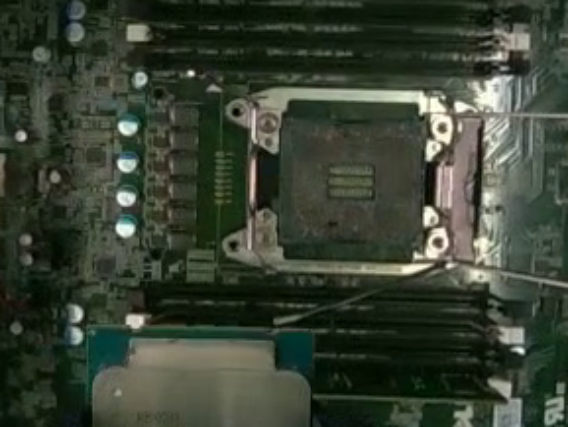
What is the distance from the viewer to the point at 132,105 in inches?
12.44

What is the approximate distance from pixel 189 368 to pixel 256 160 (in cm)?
17.4

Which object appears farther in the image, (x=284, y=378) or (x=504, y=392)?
(x=504, y=392)

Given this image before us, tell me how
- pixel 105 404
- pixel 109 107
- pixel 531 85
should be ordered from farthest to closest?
pixel 531 85 > pixel 109 107 > pixel 105 404

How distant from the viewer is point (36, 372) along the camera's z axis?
32.4 cm

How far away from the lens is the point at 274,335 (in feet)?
0.537

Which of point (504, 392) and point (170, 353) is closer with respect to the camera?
point (170, 353)

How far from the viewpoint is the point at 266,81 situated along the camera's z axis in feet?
1.054

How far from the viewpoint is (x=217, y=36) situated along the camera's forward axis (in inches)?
12.43

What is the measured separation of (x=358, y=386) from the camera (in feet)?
1.075

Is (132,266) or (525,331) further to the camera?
(525,331)

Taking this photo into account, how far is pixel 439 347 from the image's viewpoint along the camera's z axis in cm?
34.0

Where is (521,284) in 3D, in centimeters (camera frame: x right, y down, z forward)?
(9.6, 2.8, 34.5)

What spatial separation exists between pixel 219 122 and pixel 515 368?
151 mm

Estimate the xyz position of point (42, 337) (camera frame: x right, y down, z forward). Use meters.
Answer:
(-0.102, 0.053, 0.323)

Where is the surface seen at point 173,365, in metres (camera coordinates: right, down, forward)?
(-0.022, 0.029, 0.154)

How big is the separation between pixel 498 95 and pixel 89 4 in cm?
17.2

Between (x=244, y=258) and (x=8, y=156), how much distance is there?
0.105m

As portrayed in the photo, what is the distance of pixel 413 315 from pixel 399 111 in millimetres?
84

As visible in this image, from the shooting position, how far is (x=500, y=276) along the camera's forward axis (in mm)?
343

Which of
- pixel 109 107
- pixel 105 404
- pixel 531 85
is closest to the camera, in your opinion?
pixel 105 404

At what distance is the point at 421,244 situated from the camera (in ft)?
1.096

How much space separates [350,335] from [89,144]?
0.134 meters
